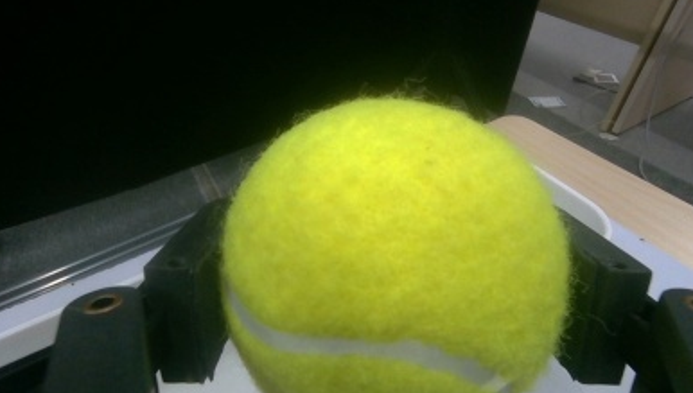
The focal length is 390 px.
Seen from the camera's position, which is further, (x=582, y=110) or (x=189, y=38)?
(x=582, y=110)

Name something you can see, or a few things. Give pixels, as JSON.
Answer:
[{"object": "yellow tennis ball", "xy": [392, 255]}]

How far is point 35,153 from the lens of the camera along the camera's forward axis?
37.89 inches

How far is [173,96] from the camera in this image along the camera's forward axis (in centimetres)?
102.9

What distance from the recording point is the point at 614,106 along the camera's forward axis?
4.801ft

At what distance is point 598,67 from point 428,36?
1171 millimetres

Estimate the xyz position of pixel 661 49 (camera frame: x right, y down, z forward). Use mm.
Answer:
(1047, -490, 1296)

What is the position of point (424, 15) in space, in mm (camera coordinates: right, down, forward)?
(246, -572, 1222)

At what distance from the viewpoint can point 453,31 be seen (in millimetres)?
1273

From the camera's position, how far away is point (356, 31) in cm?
115.7

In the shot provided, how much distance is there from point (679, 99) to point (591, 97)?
0.328 m

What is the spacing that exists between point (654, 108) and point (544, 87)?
427 mm

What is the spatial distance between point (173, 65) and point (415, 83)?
0.808 metres

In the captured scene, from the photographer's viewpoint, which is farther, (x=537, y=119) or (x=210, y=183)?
(x=537, y=119)

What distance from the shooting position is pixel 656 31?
4.200 feet

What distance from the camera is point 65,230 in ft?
3.963

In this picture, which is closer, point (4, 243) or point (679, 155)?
point (4, 243)

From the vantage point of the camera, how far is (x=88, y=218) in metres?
1.243
